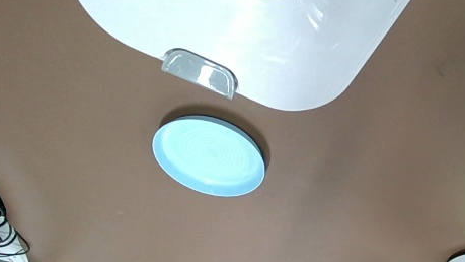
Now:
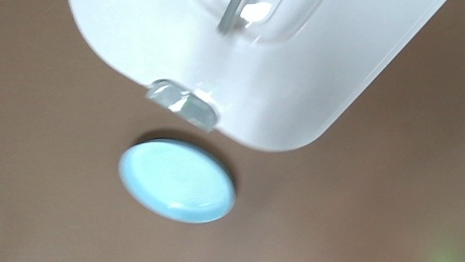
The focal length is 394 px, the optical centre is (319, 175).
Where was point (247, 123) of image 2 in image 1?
[268, 84]
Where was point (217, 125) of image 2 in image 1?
[237, 91]
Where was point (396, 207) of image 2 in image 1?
[435, 158]
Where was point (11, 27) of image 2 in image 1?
[25, 21]
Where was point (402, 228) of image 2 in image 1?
[444, 179]
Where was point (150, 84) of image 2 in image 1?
[163, 55]
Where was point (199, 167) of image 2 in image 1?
[228, 139]
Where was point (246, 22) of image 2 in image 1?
out of view
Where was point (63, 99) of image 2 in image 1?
[86, 87]
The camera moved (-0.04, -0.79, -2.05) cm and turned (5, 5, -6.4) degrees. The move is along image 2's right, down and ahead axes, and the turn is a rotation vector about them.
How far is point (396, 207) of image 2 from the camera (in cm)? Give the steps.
Match in image 1: (435, 158)
Lens distortion: small
With the camera's turn undone = (435, 158) rotated by (-5, -5, 6.4) degrees = (398, 203)
Disparity in y = 203 − 207 = -4 px, too small to triangulate
Depth by eye ≈ 65.1 cm
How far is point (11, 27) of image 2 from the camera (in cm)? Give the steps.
Match in image 1: (25, 21)
Lens distortion: small
With the camera's turn undone = (25, 21) rotated by (-5, -5, 6.4) degrees = (-2, 16)
Disparity in x = -2 − 11 = -13 px
Pixels from centre = -2 − 319 = -321 px
Depth = (focal length × move right − pixels from centre × move ahead) / disparity = (394 × (-0.04) − (-321) × (-2.05)) / (-13) = (-15.76 − 658.05) / (-13) = -673.81 / (-13) = 51.8 cm
